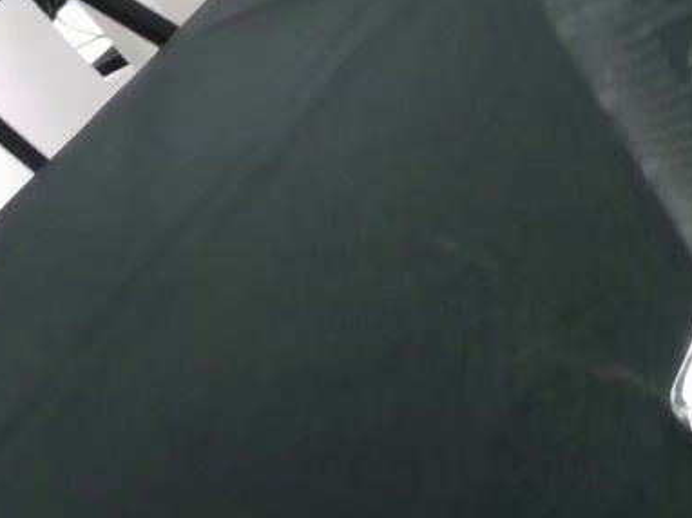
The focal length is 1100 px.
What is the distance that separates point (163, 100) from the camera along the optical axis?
618 millimetres

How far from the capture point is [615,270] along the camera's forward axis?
26.3cm

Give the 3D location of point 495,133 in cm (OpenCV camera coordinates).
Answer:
(4.8, -4.0, 35.1)

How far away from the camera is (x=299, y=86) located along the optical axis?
49.7cm

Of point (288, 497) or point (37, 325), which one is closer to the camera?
point (288, 497)

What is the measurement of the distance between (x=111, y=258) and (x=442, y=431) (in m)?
0.258

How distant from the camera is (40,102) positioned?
2358 mm

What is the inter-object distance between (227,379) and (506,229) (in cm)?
9.9

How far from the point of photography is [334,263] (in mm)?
353

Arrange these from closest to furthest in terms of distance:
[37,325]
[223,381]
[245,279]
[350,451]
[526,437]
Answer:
[526,437]
[350,451]
[223,381]
[245,279]
[37,325]

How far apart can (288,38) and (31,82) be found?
6.294 feet

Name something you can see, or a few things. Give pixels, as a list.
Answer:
- tube (656,31)

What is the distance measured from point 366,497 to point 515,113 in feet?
0.479

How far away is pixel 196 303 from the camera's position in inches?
15.55

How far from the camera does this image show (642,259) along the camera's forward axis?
0.852ft

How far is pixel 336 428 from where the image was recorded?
0.287 m

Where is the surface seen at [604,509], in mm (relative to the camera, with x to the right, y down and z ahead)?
(50, 48, 213)

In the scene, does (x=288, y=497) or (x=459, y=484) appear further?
(x=288, y=497)
